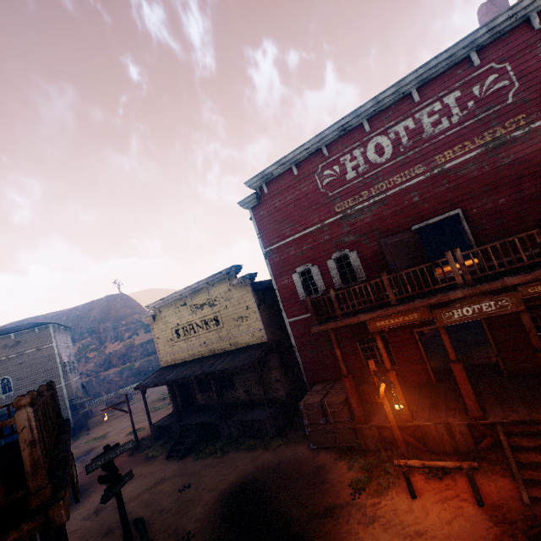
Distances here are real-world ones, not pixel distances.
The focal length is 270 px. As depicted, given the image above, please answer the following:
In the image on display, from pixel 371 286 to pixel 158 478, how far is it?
44.1 feet

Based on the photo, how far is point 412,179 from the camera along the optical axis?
36.2 ft

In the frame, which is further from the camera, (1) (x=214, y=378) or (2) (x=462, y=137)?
(1) (x=214, y=378)

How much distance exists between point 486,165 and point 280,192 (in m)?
8.55

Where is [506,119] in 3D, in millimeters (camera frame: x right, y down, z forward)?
(8223, -5251, 9414)

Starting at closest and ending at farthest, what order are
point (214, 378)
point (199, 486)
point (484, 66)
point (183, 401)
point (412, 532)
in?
point (412, 532)
point (484, 66)
point (199, 486)
point (214, 378)
point (183, 401)

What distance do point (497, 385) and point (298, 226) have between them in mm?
9992

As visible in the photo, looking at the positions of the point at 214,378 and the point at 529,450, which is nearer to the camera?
the point at 529,450

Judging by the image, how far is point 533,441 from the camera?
699 cm

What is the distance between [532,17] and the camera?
8852 mm

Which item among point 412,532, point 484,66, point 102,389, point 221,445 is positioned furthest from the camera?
point 102,389

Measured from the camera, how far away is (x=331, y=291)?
32.3ft

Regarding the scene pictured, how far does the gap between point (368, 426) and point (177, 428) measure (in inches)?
485

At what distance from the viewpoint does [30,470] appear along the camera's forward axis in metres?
2.87

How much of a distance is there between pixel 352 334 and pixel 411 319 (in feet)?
14.8

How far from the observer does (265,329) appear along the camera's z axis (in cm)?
1524

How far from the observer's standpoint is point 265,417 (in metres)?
13.3

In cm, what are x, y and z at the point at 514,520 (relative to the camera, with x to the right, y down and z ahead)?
(535, 548, 593)

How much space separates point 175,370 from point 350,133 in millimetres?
16981

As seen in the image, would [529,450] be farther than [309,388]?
No

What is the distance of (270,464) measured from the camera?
11.0 m

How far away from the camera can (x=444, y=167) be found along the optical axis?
10.4m

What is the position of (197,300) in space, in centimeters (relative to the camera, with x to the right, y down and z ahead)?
(-481, 197, 1780)
